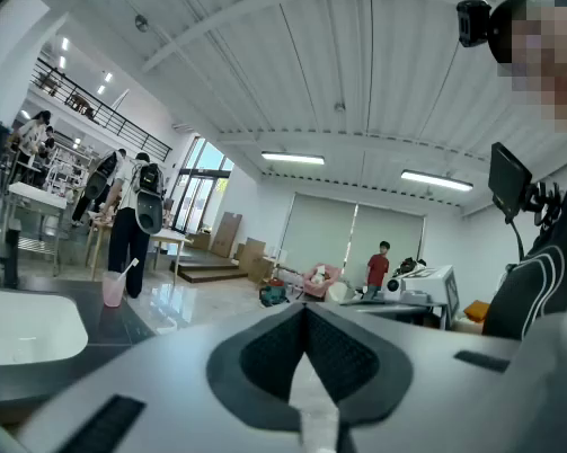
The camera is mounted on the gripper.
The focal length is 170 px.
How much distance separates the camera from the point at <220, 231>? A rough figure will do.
I'd estimate 4.5 m.

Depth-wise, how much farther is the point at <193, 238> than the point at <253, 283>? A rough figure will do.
About 0.8 m further away.

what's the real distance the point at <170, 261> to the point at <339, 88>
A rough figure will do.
3.5 m

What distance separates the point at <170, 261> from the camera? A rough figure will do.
2.7 m, roughly.

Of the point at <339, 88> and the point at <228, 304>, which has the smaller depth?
It's the point at <339, 88>.

